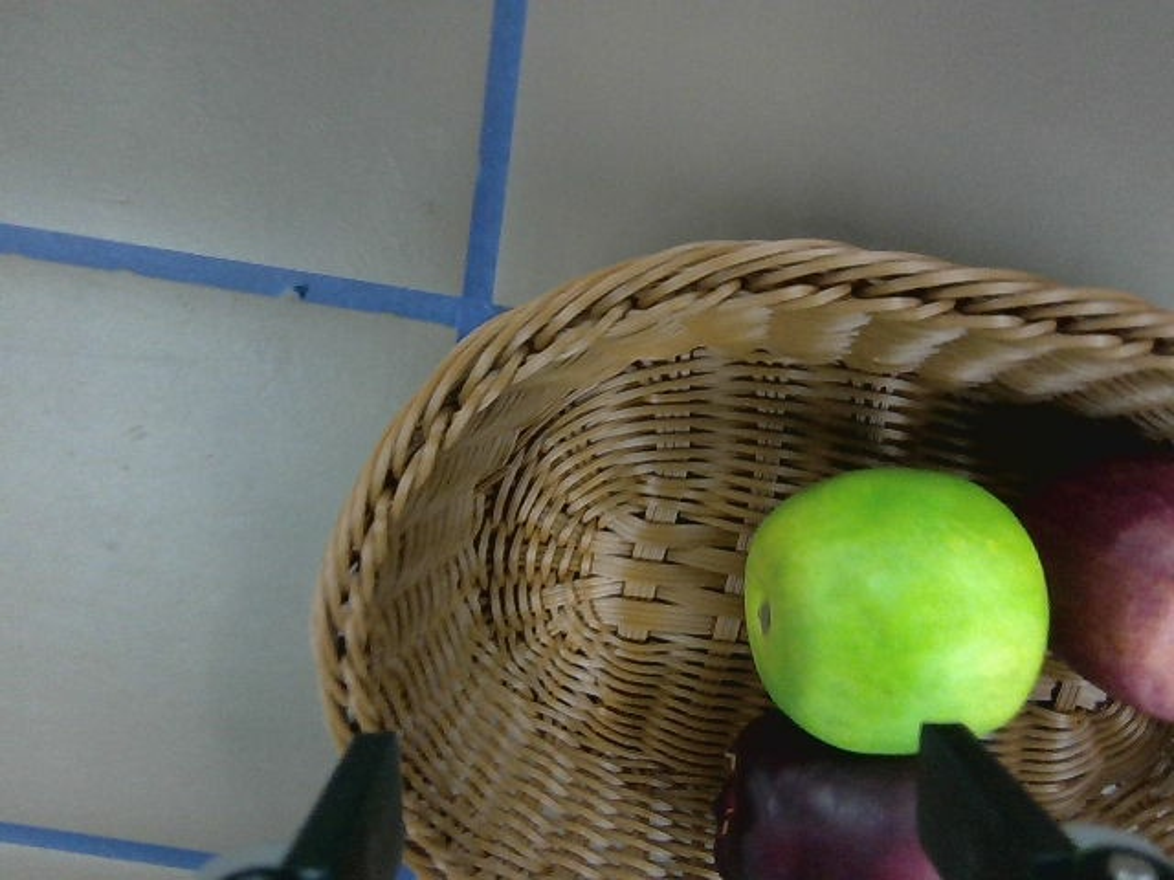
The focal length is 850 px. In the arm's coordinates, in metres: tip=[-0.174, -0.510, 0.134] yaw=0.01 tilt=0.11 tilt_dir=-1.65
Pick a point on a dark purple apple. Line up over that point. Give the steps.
Dark purple apple: pixel (1097, 523)
Where the gripper would land: (629, 527)
Error right in the picture ≈ 0.134 m
Error up in the picture ≈ 0.011 m
Picture right, in the arm's axes = (cos(yaw), sin(yaw)) = (cos(0.01), sin(0.01)) = (1.000, 0.010)
Picture up, in the arm's axes = (-sin(yaw), cos(yaw)) = (-0.010, 1.000)
Move = error right × picture right + error up × picture up = 0.134 × (1.000, 0.010) + 0.011 × (-0.010, 1.000) = (0.134, 0.012) m
New position = tip + move = (-0.174, -0.510) + (0.134, 0.012) = (-0.040, -0.498) m
Length of the move = √(0.134² + 0.012²) = 0.135 m
Already lined up (within 0.02 m)? 0.135 ≥ 0.02, so no
